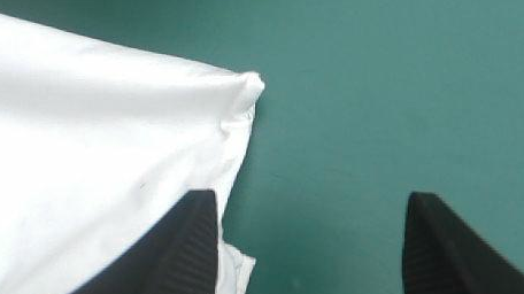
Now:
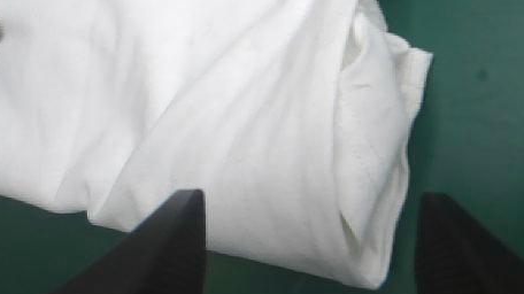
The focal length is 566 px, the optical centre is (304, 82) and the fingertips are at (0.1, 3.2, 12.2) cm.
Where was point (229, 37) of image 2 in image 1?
[72, 228]
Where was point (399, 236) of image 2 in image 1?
out of view
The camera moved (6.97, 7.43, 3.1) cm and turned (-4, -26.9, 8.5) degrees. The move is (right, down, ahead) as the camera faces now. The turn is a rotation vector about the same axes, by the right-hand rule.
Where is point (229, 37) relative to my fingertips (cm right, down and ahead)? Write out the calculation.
In image 1: (72, 228)
Lens distortion: small
With the camera's turn undone = (72, 228) rotated by (4, 26.9, -8.5) degrees = (369, 189)
Shift in y = 189 - 37 = 152 px
Pixels from centre = 189 - 82 = 107 px
Depth = (focal length * move down - pixels from centre * move ahead) / shift = (566 * 7.43 - 107 * 3.1) / 152 = (4205.38 - 331.7) / 152 = 3873.68 / 152 = 25.5 cm
Right of the camera = (x - centre x) * depth / focal length = (229 - 304) * 25.5 / 566 = -3.4 cm
Down from the camera = (y - centre y) * depth / focal length = (37 - 82) * 25.5 / 566 = -2.0 cm
From the fingertips = (right, down, depth) - fingertips = (-3.4, -2.0, 25.5) - (0.1, 3.2, 12.2) = (-3.5, -5.2, 13.3) cm
Between the fingers? no
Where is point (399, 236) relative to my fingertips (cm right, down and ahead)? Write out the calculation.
In image 1: out of view, so can't triangulate
Depth ~ 22.3 cm
Right of the camera = (x - centre x) * depth / focal length = (399 - 304) * 22.3 / 566 = 3.7 cm
Down from the camera = (y - centre y) * depth / focal length = (236 - 82) * 22.3 / 566 = 6.1 cm
From the fingertips = (right, down, depth) - fingertips = (3.7, 6.1, 22.3) - (0.1, 3.2, 12.2) = (3.6, 2.9, 10.1) cm
Between the fingers? no
